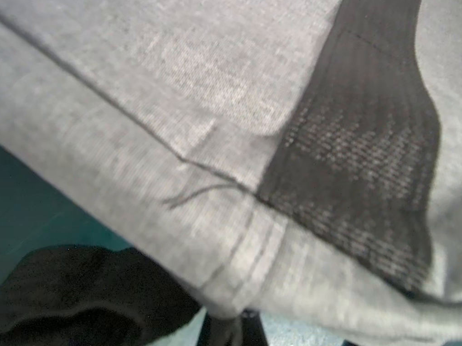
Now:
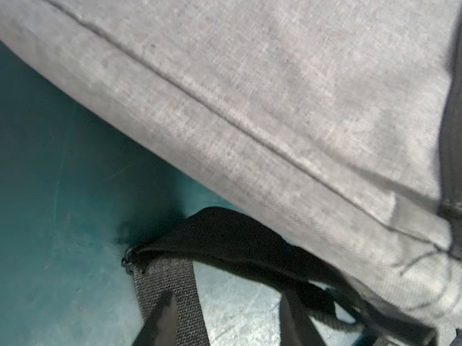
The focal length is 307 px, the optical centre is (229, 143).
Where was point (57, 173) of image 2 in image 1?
out of view
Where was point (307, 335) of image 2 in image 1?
on the gripper
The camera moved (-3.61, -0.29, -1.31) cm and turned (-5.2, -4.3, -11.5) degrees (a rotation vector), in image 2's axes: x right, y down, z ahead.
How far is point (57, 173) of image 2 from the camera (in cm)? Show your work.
In image 1: out of view, so can't triangulate
Estimated depth ≈ 16.3 cm
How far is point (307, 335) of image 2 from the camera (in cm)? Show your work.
In image 1: it moves with the camera, so can't triangulate
Estimated depth ≈ 7.5 cm
